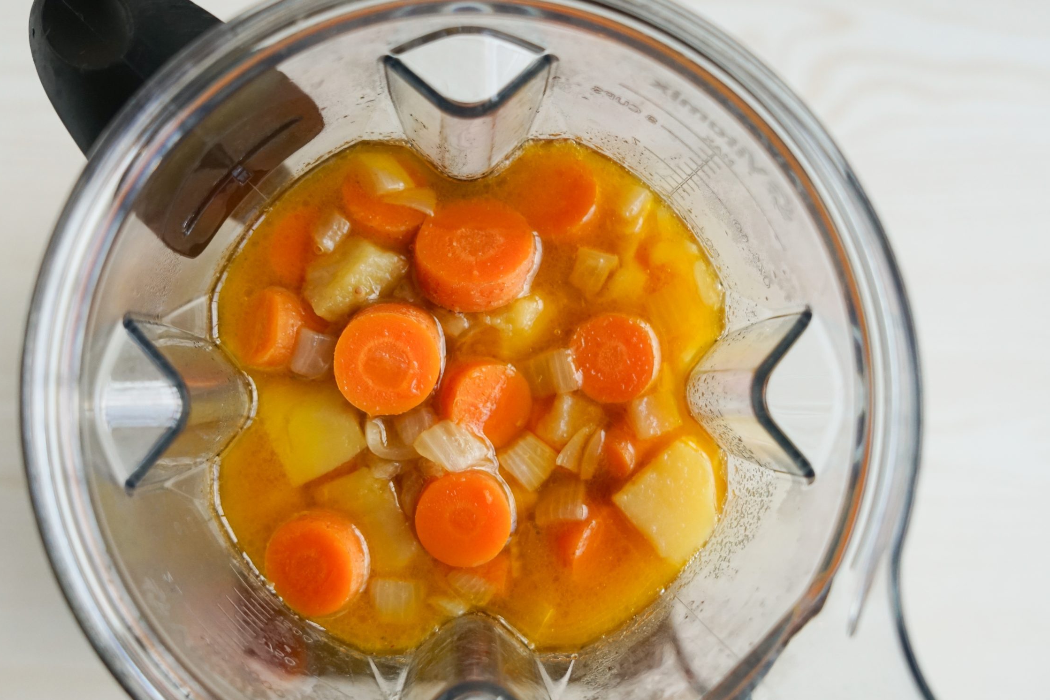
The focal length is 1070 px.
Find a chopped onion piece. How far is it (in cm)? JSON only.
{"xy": [453, 447], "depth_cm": 22.4}
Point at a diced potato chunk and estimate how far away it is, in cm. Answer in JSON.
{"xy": [673, 501], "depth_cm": 22.1}
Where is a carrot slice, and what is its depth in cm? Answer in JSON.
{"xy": [475, 256], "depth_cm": 22.1}
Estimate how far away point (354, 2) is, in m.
0.186
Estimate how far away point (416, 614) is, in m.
0.227
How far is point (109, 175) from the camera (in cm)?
18.9
